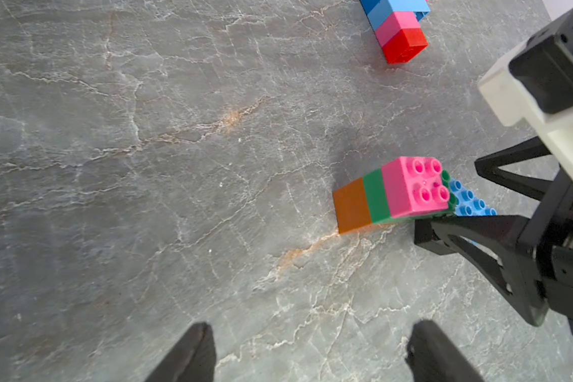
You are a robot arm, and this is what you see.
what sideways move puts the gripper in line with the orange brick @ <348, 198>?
right 31 millimeters
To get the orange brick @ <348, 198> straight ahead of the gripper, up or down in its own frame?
down
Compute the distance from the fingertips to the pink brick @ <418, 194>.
126 millimeters
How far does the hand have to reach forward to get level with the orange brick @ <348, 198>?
145 millimeters
